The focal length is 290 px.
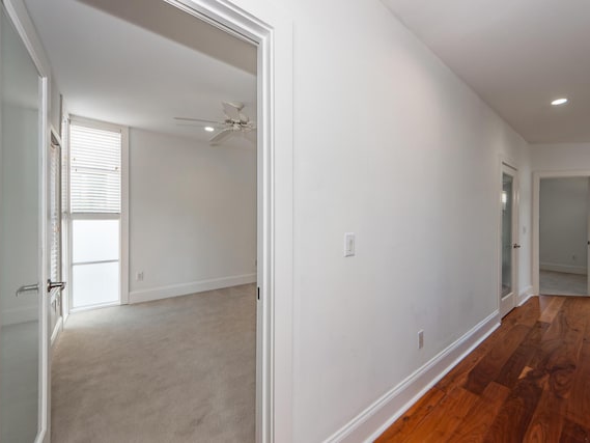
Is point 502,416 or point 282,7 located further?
point 502,416

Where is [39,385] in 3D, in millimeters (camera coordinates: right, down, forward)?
(-1209, 779, 1436)

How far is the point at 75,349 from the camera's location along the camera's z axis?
2.89 meters

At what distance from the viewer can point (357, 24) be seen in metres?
1.54

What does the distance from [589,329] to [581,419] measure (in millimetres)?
2151

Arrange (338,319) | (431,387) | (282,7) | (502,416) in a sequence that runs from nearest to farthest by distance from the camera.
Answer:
(282,7) < (338,319) < (502,416) < (431,387)

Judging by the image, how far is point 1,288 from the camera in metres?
0.98

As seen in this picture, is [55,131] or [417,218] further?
[55,131]

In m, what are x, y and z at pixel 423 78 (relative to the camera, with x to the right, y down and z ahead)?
(0.94, -1.04, 2.05)

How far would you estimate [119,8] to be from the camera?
1.83 m

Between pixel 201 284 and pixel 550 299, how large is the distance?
18.8ft

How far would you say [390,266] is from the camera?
1774mm

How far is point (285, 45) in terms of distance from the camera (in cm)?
122

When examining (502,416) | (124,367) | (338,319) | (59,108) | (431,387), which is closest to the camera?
(338,319)

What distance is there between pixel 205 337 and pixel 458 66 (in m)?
3.50

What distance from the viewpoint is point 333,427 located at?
1.45 meters

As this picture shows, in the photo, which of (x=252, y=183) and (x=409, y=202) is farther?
(x=252, y=183)

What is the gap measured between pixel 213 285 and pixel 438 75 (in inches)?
178

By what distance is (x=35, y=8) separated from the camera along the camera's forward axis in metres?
1.84

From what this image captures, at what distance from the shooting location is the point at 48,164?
5.14 feet

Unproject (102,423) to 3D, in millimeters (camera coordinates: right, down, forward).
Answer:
(-1192, 1256, 1854)

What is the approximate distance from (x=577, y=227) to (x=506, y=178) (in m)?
4.66

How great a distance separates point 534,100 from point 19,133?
4.10 metres
